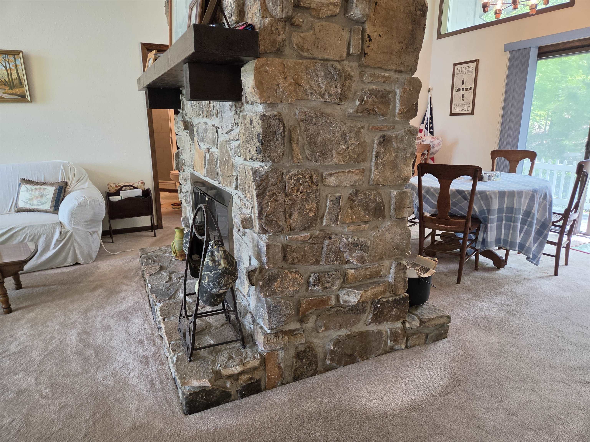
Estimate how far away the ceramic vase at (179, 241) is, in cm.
333.9
